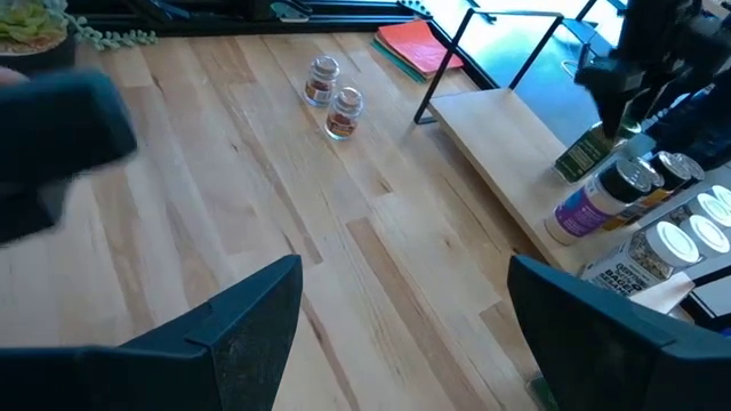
Is the camera closer to pixel x=294, y=201 than to pixel x=493, y=49? Reply YES or NO.
Answer: YES
Pixel x=435, y=287 is how far from the camera? No need to be exact.
Answer: 41 cm
So how far is pixel x=493, y=49 from pixel x=297, y=392? No need to be exact.
Answer: 75 cm
Find the depth of pixel x=297, y=392. No need to be exact.
Answer: 31 cm
Would you say pixel x=30, y=289 or pixel x=650, y=216 is farther from the camera?
Answer: pixel x=650, y=216
Pixel x=227, y=330 is how far from the camera? No need to be exact.
Answer: 6 cm
Distance of pixel x=650, y=216 relative to pixel x=435, y=287? No need to be exact.
Answer: 32 cm
Any idea how far pixel x=30, y=289 is from pixel x=227, y=330? No need to be exact.
Answer: 34 cm
